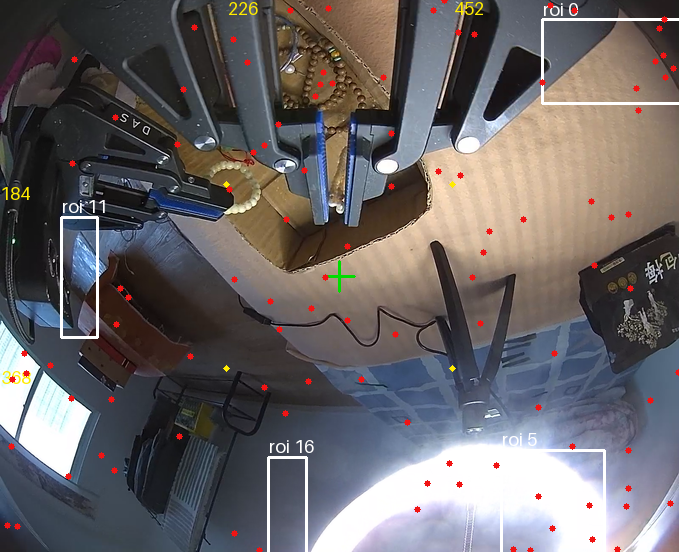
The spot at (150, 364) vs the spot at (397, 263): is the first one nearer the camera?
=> no
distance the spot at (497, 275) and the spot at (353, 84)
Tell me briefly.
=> roughly 0.270m
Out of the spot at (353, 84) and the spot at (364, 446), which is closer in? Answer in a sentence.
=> The closer one is the spot at (353, 84).
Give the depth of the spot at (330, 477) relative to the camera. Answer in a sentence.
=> The depth is 1.294m.
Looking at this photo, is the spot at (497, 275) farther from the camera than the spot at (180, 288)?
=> no
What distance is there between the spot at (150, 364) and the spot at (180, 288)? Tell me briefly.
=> 0.557m
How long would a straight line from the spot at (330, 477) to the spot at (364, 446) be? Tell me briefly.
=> Straight line: 0.302m.
